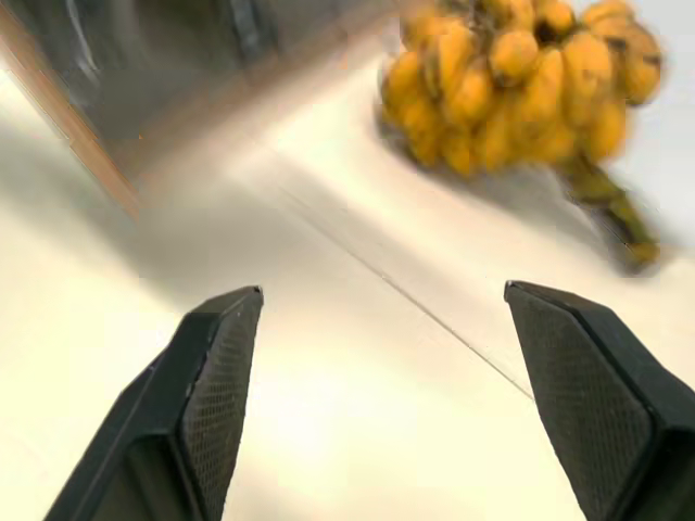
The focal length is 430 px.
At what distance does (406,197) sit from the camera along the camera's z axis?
0.374m

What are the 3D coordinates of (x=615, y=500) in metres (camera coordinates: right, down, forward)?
(0.042, 0.037, 0.064)

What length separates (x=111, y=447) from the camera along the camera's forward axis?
2.25 inches

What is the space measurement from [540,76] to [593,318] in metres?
0.278

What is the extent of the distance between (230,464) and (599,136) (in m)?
0.346

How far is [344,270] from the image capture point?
0.297 m

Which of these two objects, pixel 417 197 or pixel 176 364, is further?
pixel 417 197

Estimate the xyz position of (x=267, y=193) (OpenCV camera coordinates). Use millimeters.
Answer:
(-54, -48, 313)

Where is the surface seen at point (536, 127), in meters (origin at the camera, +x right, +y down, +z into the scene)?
(0.141, -0.096, 0.309)

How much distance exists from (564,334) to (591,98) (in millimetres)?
280

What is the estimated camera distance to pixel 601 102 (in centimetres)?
29.8

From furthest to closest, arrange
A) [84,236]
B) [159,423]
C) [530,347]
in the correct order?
[84,236] → [530,347] → [159,423]

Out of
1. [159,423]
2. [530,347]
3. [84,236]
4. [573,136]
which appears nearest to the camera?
[159,423]

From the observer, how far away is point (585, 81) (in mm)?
287

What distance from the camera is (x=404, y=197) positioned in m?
0.374

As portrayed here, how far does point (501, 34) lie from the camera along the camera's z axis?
0.308 meters

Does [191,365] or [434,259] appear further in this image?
[434,259]

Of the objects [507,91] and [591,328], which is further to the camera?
[507,91]

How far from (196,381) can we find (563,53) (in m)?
0.330

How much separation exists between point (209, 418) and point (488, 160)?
32.4 centimetres

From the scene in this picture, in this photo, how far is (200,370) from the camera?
65 mm

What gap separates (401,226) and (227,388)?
0.287 meters

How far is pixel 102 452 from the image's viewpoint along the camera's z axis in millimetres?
57
